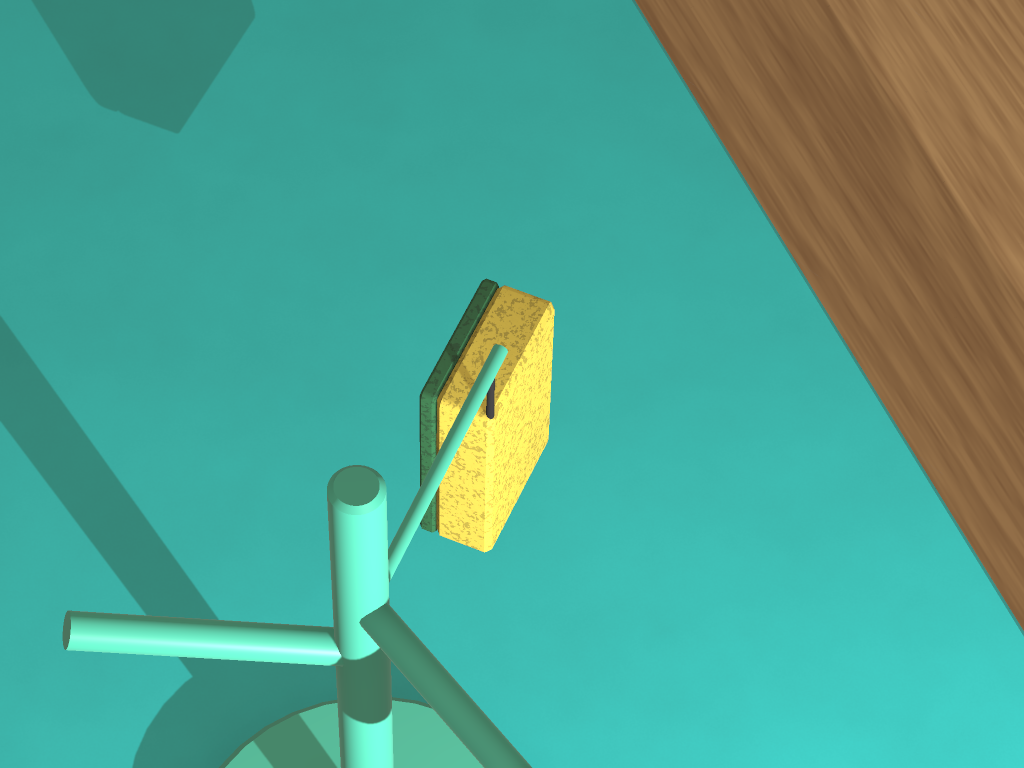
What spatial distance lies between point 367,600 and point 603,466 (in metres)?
0.29

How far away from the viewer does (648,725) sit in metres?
1.34

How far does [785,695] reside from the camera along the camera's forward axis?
1352 mm

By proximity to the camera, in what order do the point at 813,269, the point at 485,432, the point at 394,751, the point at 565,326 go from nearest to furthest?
the point at 485,432 < the point at 394,751 < the point at 565,326 < the point at 813,269

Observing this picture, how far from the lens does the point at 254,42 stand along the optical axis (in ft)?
5.00

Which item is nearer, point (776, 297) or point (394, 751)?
point (394, 751)

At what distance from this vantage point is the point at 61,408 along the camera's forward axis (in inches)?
55.88

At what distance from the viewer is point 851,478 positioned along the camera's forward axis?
4.614 ft

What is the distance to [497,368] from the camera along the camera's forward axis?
1.21 meters

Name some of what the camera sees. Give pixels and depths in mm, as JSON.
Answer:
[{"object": "sponge", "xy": [487, 441], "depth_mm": 1243}]

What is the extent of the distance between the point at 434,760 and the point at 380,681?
0.14 meters

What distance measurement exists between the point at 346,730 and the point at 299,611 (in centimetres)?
16.7

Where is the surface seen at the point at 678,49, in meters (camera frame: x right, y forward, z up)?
(0.106, 2.315, 0.212)

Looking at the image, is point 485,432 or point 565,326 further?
point 565,326

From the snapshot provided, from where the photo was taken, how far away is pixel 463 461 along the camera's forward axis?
4.129 feet

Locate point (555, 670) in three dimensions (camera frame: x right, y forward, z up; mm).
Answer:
(16, 1357, -107)

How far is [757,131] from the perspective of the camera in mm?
2278

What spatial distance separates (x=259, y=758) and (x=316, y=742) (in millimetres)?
21
